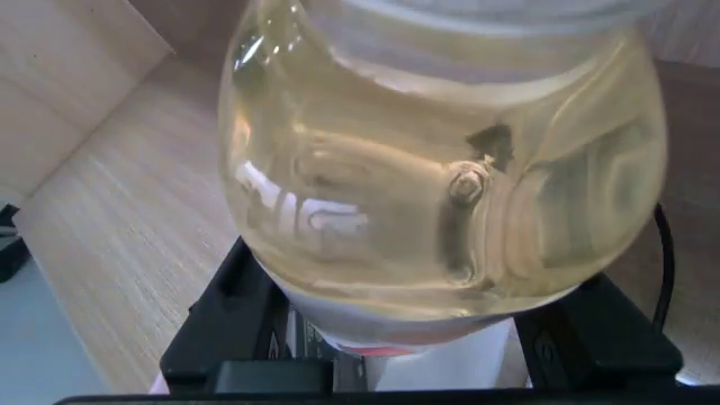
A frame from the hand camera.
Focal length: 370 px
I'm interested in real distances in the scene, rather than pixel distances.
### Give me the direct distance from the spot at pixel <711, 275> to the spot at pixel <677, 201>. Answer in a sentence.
A string stretched from the spot at pixel <711, 275> to the spot at pixel <677, 201> would measure 4.7 cm.

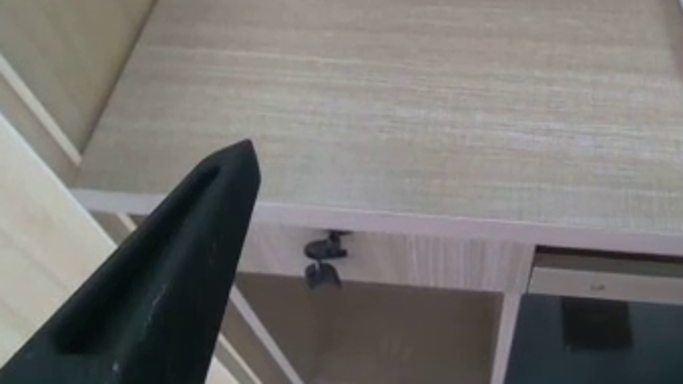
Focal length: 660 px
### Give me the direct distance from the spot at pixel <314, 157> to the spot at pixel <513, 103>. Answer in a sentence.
A string stretched from the spot at pixel <314, 157> to the spot at pixel <513, 103> would measure 14.0 cm.

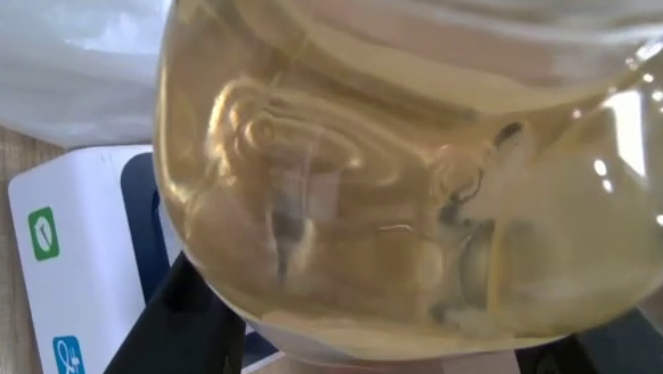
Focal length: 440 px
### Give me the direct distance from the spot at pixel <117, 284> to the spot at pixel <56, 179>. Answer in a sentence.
A string stretched from the spot at pixel <117, 284> to the spot at pixel <56, 179> would measure 3.8 cm.

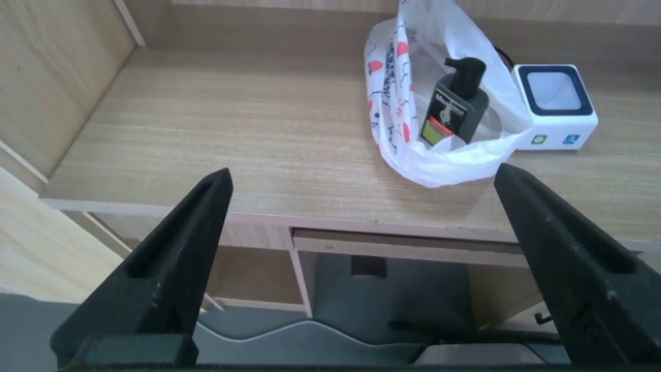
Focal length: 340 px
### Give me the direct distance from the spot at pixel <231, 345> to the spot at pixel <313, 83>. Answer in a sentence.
A string stretched from the spot at pixel <231, 345> to the spot at pixel <313, 83> would measure 75.4 cm.

